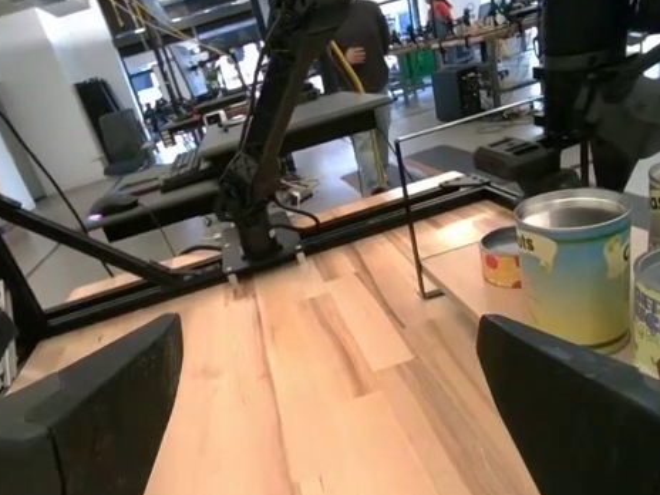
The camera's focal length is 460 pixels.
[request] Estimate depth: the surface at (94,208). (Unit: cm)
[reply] 104.6 cm
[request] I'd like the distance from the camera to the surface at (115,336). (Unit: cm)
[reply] 62.0 cm
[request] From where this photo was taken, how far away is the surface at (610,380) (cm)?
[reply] 7.5 cm
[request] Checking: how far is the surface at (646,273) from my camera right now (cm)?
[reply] 26.6 cm
